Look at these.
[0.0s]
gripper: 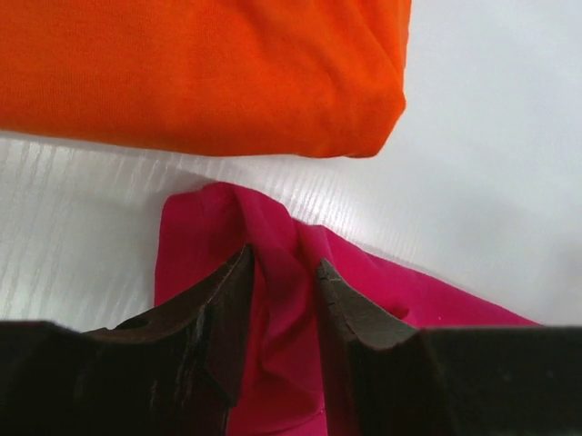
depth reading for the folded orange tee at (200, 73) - 11.0cm.
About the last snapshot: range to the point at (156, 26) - 10.3cm.
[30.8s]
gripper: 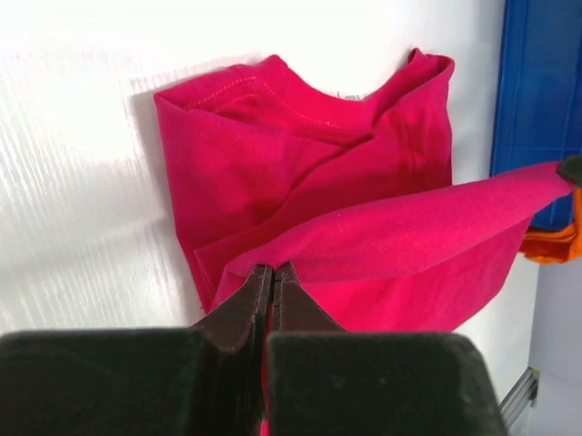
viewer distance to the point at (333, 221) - 17.5cm.
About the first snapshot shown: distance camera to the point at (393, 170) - 21.5cm.
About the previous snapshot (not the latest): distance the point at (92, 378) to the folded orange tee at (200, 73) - 9.3cm.
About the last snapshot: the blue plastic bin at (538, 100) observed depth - 35.7cm.
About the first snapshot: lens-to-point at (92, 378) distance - 4.6cm.
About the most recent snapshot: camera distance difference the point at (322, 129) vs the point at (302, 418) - 19.7cm.
